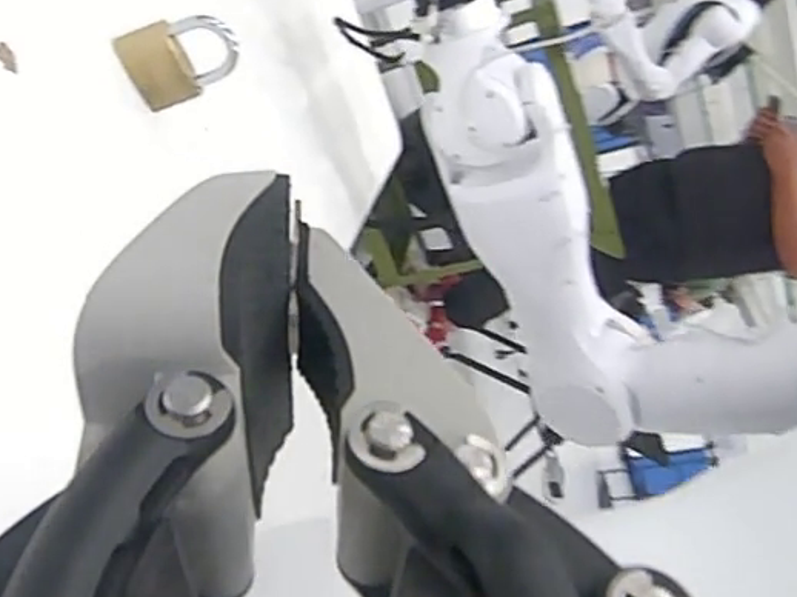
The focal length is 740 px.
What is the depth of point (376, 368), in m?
0.098
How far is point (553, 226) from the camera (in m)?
0.636
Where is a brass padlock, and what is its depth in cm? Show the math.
Pixel: (154, 57)
Edge pixels: (166, 22), (196, 98)
Apparent size = √((196 − 166)² + (98 − 22)²) = 82 px
Actual size ≈ 4.2 cm
Distance from the camera = focal length × actual size ÷ apparent size = 740 × 4.2 ÷ 82 = 37.9 cm
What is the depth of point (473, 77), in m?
0.595
